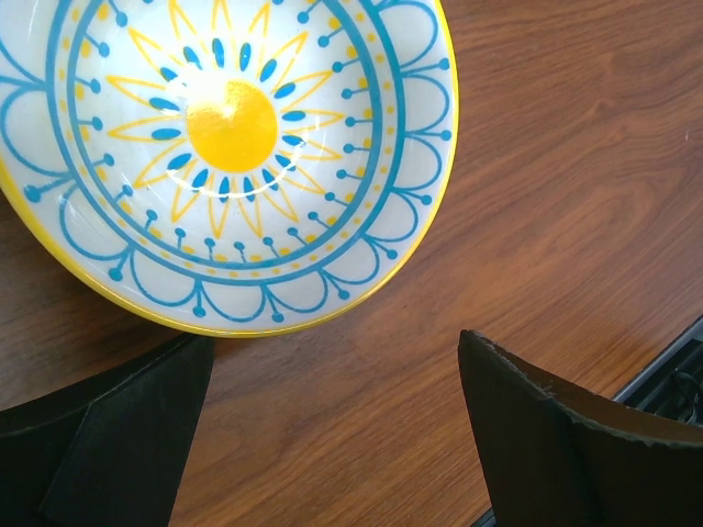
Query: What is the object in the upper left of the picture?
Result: It is a round white dish with a blue and yellow pattern and a yellow rim.
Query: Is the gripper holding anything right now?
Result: No, it looks open and empty.
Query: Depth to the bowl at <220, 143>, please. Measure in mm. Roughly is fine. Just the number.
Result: 144
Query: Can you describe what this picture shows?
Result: A patterned round dish sits on a brown wood-grain surface, with two dark gripper fingers reaching in from the bottom and part of a black object at the right edge.
